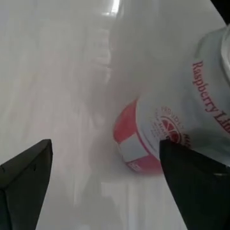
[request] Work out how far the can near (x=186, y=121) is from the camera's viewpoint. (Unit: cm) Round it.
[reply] 10 cm
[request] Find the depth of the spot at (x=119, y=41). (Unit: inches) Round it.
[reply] 9 in
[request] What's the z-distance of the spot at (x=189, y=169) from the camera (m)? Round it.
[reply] 0.09 m
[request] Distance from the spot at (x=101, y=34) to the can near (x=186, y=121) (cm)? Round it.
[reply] 17 cm
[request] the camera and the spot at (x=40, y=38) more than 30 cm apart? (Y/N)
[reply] N
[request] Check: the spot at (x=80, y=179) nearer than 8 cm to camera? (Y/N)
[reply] N
